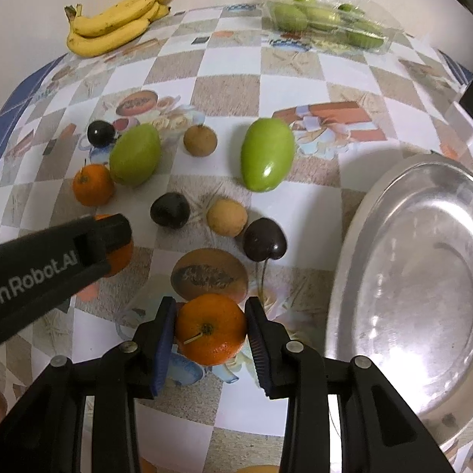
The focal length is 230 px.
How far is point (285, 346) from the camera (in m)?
0.076
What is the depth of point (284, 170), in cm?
13.4
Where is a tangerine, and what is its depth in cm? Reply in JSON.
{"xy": [210, 324], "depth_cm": 10.1}
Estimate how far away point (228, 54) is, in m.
0.199
